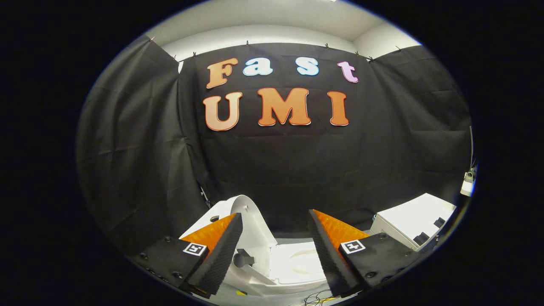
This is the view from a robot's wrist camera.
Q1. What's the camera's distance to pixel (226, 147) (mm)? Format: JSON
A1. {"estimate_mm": 1046}

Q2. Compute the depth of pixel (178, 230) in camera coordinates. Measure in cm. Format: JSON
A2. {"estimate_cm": 71.9}

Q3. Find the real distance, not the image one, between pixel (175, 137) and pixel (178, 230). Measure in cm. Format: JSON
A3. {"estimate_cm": 82.8}

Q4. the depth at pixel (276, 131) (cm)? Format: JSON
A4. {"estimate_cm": 102.6}

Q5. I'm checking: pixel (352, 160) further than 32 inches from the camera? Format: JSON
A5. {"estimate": true}

